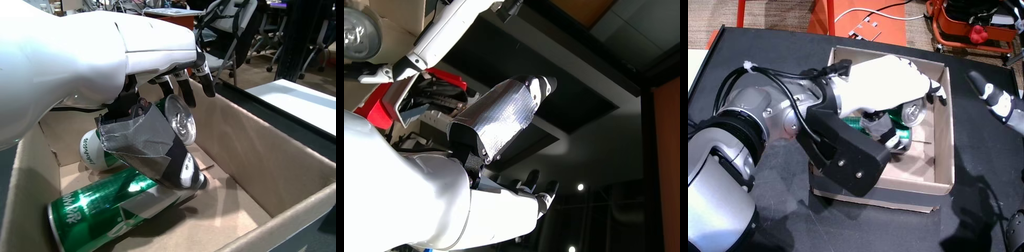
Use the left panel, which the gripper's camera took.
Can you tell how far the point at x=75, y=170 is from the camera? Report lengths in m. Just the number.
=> 0.266
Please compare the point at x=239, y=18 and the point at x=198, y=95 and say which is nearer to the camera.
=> point at x=198, y=95
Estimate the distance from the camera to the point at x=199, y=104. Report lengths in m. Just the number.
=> 0.274
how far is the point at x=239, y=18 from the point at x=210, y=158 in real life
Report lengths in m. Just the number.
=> 1.945
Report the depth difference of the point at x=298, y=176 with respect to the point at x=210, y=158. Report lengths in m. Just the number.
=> -0.110
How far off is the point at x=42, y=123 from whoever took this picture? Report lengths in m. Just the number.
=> 0.236
